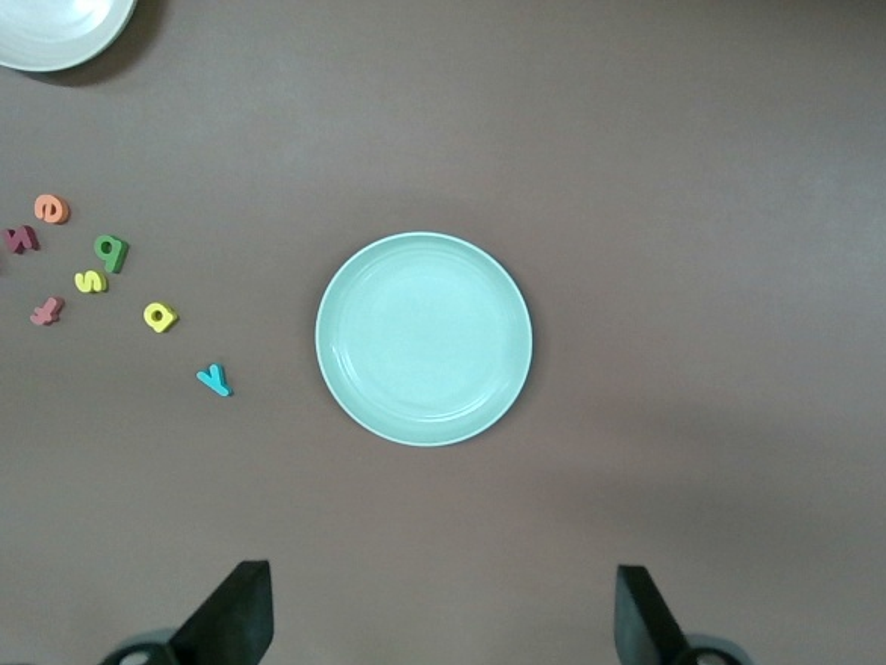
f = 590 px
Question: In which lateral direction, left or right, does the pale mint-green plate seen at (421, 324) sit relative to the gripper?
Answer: left

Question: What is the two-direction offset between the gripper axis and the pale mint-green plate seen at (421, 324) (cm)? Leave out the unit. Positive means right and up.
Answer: [-4.8, 5.3]

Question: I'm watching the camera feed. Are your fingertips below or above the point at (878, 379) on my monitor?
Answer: below

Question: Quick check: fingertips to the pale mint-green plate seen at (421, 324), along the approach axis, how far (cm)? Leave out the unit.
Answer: 39.8

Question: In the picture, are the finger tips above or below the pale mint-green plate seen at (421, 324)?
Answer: below

